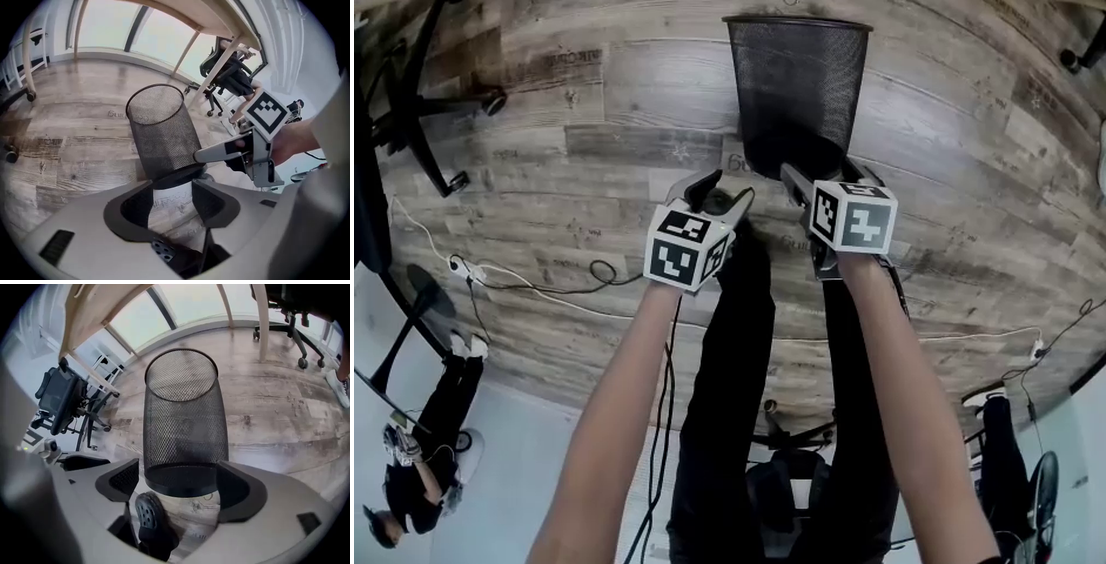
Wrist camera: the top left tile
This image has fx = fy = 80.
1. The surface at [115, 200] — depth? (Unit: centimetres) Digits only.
4.3
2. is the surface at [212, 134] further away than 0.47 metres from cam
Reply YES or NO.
YES.
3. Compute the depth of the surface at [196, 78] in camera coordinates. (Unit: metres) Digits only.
1.391
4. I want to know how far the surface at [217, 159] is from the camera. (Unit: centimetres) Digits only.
13.3
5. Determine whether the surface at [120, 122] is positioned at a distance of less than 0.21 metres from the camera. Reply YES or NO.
NO.
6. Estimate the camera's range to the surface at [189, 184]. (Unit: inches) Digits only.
14.2
